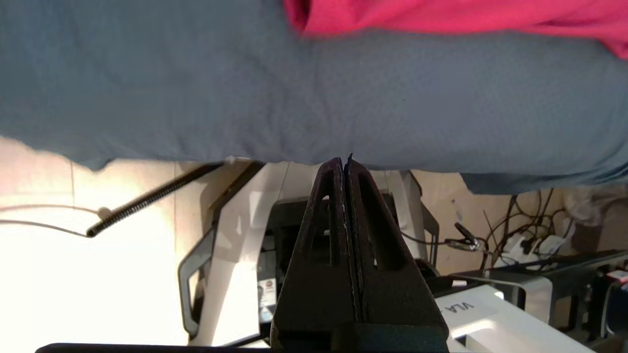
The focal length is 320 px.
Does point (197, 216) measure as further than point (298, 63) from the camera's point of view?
Yes

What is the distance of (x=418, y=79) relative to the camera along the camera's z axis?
25.4cm

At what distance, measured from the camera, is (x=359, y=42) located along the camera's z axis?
0.739ft

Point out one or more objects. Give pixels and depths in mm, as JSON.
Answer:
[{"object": "bed", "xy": [196, 97], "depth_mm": 214}]

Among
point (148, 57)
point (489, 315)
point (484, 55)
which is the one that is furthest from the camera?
point (489, 315)

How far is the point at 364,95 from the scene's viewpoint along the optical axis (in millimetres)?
249

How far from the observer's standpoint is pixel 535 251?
1199 mm

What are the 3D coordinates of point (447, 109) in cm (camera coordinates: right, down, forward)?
(11.6, -6.2, 27.9)

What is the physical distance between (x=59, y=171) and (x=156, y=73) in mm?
622

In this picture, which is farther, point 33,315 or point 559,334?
point 33,315

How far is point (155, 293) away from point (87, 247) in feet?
0.619

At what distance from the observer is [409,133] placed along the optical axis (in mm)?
286

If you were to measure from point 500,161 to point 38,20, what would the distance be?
0.414 m

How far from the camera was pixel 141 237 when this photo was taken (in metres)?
0.732

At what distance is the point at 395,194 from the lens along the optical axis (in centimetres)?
67.9

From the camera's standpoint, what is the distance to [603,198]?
1.227 meters

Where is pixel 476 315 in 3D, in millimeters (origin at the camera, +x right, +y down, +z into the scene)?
(178, 149, 348)

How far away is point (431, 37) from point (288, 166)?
0.365 meters
